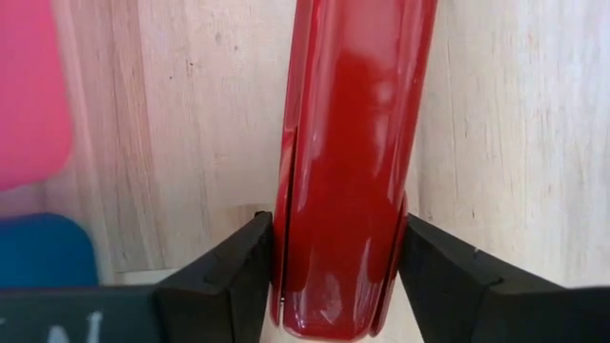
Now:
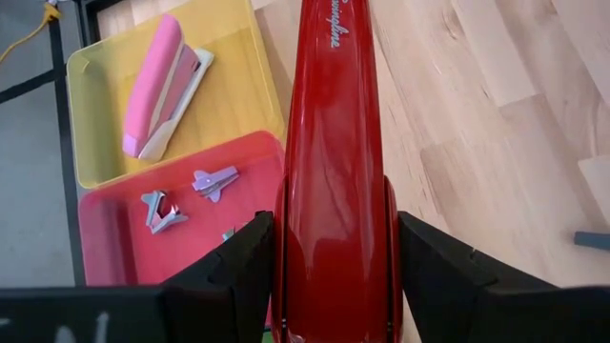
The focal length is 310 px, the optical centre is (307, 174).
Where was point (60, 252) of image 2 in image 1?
out of view
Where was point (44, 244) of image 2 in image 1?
out of view
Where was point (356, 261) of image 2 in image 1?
moved
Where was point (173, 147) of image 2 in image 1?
out of view
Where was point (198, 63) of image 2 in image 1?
out of view
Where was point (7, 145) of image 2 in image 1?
out of view
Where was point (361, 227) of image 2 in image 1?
moved
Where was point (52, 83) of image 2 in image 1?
out of view
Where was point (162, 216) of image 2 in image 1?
out of view
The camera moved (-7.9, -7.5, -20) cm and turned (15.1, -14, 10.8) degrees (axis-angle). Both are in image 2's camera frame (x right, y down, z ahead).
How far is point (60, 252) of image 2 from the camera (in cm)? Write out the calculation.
Same point in image 1: out of view, so can't triangulate
Depth by eye: about 146.5 cm
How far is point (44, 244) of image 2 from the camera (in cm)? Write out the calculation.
Same point in image 1: out of view, so can't triangulate
Depth by eye: about 149.4 cm
